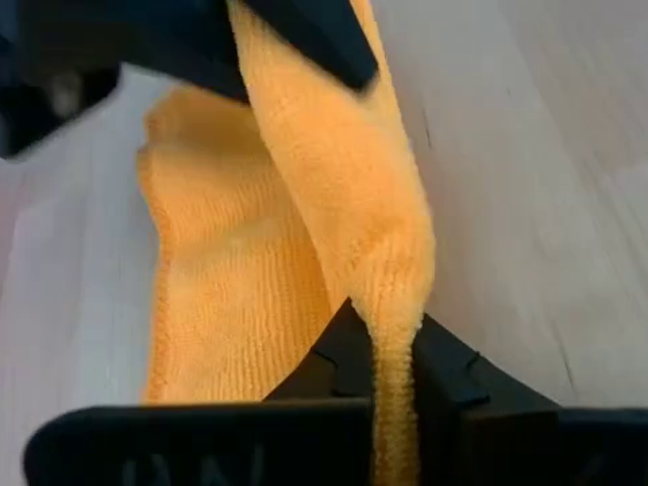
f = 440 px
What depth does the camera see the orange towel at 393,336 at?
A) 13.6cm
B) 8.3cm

B

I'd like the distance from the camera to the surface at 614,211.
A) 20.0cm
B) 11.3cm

B

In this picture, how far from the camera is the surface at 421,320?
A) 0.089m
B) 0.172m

A

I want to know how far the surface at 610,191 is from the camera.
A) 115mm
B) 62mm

A

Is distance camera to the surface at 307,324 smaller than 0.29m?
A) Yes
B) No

A

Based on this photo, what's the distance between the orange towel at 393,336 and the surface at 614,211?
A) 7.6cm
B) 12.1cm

A

